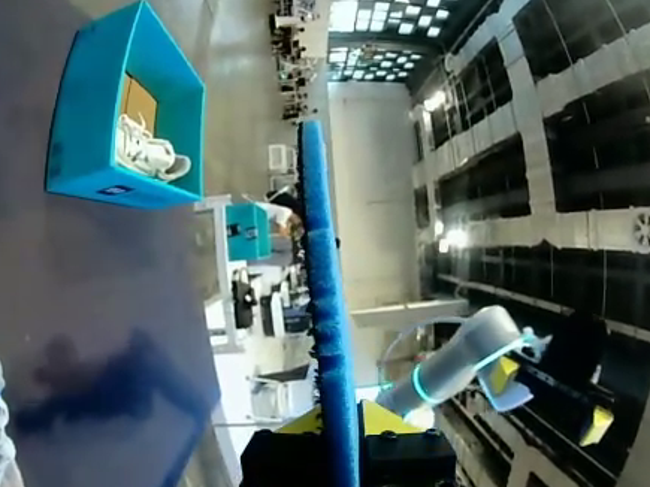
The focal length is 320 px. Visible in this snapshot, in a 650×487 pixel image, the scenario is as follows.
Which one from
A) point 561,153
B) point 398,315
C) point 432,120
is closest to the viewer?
point 561,153

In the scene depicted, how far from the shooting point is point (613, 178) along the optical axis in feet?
10.800

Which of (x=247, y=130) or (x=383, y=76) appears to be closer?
(x=247, y=130)

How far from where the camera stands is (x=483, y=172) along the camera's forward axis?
6640mm

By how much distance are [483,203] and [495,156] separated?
1182 mm

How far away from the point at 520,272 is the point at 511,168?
2.233 m

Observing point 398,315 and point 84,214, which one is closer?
point 84,214

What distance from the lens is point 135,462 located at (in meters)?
0.409

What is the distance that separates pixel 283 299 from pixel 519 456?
5.875 meters

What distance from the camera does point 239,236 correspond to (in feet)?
5.064

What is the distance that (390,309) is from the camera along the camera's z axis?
25.369 ft

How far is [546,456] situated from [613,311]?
3126 millimetres

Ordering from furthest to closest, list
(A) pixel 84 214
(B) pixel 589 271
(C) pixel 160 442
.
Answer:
1. (B) pixel 589 271
2. (C) pixel 160 442
3. (A) pixel 84 214

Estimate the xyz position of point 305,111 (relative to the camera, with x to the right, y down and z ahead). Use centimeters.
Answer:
(-59.7, -376.3, 843.1)

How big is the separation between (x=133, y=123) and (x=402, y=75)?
10.027m

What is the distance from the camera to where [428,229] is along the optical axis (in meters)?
8.364

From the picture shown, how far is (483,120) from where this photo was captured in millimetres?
6351

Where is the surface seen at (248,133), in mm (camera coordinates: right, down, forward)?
(-1408, -2028, 5456)

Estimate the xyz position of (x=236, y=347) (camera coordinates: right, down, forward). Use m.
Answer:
(-0.457, 0.517, 1.507)

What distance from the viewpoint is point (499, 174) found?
6085mm

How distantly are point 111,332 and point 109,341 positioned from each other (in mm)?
18

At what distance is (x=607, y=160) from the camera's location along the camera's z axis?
3372 millimetres

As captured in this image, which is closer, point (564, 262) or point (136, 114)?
point (136, 114)
